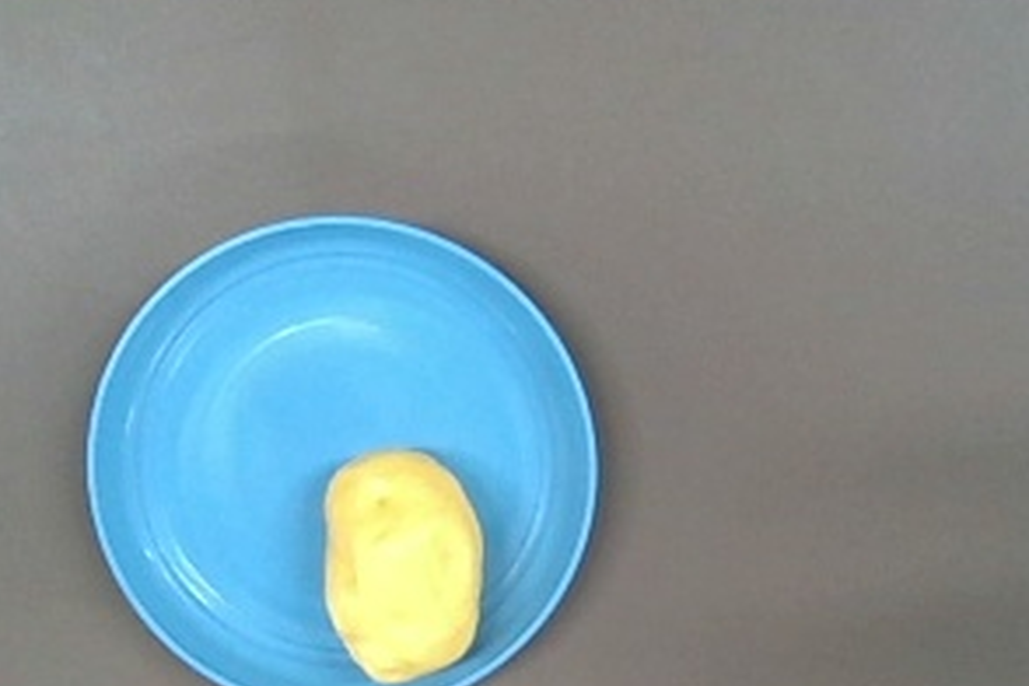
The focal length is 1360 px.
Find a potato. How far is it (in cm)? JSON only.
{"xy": [400, 519], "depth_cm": 51.1}
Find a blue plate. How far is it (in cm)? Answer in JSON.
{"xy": [316, 344], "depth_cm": 54.0}
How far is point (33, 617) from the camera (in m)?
0.565
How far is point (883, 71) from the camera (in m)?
0.528
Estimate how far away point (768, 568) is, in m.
0.559
